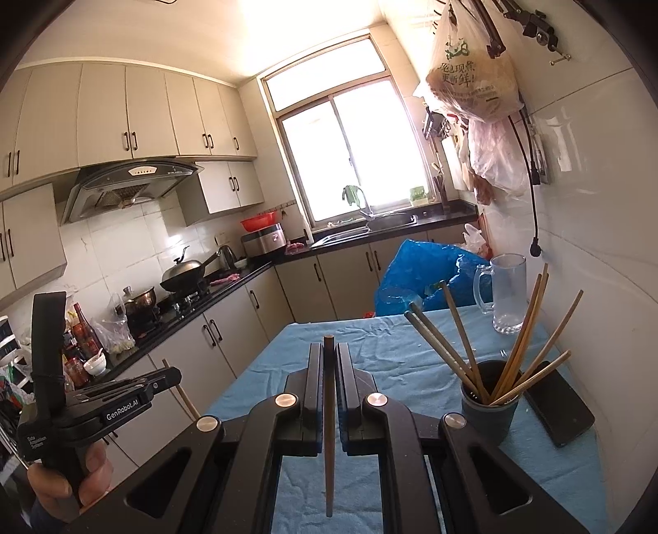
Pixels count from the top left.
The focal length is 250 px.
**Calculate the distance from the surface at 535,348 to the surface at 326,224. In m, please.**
That's roughly 2.07 metres.

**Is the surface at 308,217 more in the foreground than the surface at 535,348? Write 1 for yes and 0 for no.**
0

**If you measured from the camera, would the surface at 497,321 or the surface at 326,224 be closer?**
The closer one is the surface at 497,321.

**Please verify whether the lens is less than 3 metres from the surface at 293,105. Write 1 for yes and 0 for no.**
1

